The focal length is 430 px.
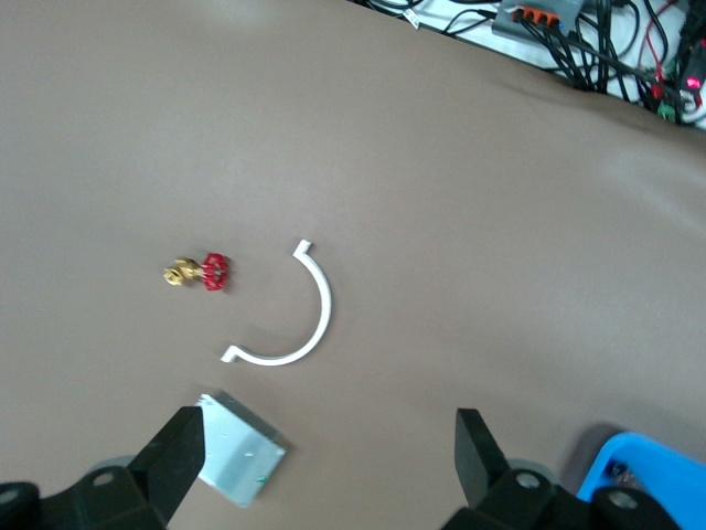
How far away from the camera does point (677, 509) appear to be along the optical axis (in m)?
0.55

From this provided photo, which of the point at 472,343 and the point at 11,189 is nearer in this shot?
the point at 472,343

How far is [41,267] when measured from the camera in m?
0.61

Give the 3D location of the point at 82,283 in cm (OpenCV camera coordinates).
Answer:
(-39.5, 2.0, 61.1)

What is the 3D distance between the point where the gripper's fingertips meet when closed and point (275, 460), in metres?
0.45

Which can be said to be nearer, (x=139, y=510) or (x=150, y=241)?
(x=139, y=510)

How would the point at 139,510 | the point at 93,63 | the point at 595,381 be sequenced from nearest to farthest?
1. the point at 139,510
2. the point at 595,381
3. the point at 93,63

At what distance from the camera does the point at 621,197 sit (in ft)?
1.81

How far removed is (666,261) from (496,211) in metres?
0.23

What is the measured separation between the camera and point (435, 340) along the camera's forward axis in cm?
57.6

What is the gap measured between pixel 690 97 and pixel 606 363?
346 millimetres

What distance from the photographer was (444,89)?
56.7 cm

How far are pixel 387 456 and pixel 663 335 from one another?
15.66 inches

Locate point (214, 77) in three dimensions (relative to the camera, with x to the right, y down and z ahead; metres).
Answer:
(-0.197, -0.266, 0.589)

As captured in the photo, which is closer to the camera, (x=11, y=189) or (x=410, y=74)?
(x=410, y=74)

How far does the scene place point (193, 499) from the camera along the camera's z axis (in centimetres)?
60.7

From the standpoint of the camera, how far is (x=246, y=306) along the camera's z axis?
1.950ft

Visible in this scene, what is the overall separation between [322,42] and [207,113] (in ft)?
0.61

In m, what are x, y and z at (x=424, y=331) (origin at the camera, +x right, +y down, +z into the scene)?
(0.091, 0.084, 0.577)

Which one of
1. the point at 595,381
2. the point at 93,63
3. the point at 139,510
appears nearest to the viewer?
the point at 139,510

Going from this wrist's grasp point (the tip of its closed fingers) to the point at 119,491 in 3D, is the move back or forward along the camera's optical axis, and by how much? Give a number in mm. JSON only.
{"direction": "back", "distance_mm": 65}

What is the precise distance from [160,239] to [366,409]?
14.70 inches

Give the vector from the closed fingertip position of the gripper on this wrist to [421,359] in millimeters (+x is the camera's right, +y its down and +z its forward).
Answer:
(99, 59, 413)

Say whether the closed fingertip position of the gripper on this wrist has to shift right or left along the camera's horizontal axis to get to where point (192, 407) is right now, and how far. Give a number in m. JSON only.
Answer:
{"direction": "left", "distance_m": 0.046}

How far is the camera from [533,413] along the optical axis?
0.57 metres

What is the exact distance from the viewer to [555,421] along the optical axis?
1.856 ft

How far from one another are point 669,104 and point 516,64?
0.19 meters
